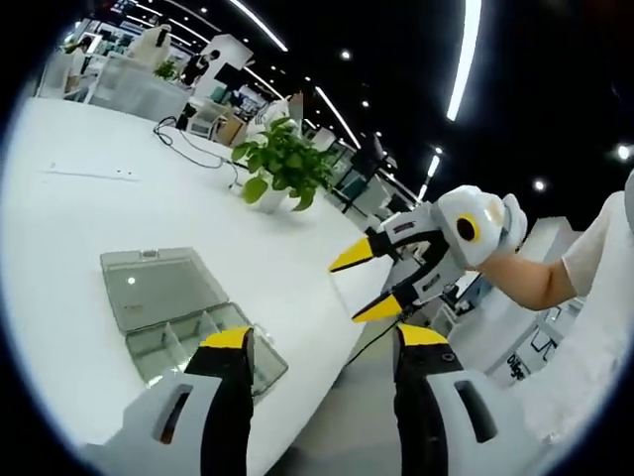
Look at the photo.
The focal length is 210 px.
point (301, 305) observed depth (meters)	0.424
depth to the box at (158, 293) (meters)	0.192
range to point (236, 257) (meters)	0.404
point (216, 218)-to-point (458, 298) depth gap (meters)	1.990
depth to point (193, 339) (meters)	0.202
